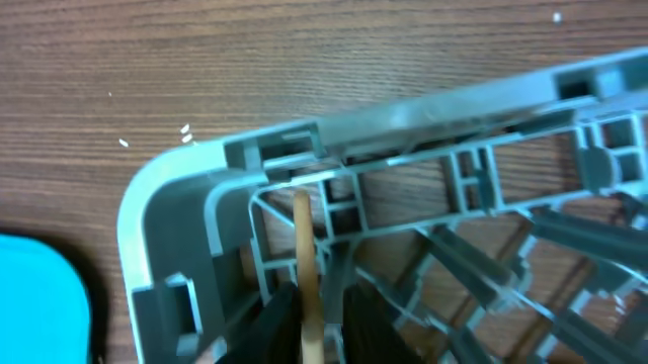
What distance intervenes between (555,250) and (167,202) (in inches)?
7.81

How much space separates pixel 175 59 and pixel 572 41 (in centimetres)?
23.4

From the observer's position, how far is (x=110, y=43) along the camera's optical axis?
0.212m

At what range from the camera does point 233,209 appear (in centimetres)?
16.4

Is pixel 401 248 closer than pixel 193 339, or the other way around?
pixel 193 339

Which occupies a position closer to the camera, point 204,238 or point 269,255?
point 204,238

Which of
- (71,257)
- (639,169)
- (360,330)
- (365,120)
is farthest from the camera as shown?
(71,257)

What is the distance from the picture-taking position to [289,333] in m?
0.075

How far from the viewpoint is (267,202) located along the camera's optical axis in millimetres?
196

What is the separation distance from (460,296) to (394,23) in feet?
0.533

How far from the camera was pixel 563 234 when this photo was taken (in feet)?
0.532

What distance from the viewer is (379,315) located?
7.2cm

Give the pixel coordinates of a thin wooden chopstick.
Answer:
(303,252)

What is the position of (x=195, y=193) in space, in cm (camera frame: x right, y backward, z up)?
(-5.0, -13.2, -0.5)

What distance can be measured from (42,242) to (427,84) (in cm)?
27.0

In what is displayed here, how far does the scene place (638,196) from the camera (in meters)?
0.170

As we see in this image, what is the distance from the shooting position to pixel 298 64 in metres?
0.198

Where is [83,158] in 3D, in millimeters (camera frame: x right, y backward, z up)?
(-157, -216, 15)
